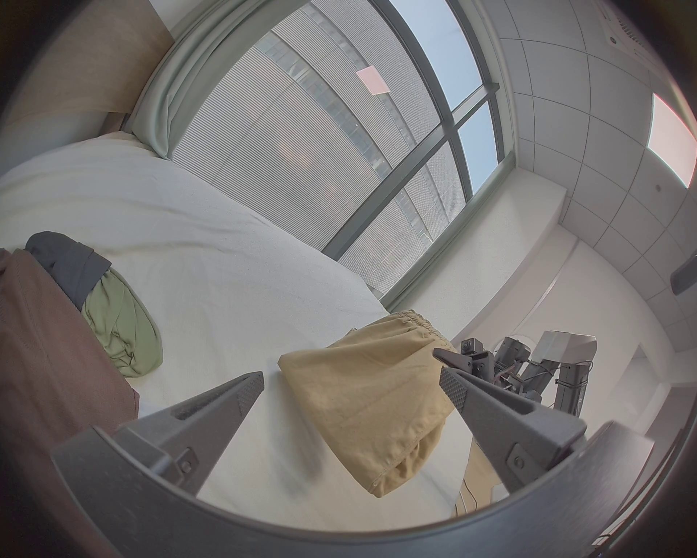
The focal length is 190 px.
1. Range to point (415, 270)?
2.03 m
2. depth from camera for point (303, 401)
0.22 m
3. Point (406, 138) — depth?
1.27 m
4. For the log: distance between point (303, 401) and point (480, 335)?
2.71 m
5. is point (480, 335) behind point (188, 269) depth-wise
yes
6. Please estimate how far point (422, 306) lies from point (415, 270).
0.41 m
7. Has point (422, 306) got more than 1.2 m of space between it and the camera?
yes
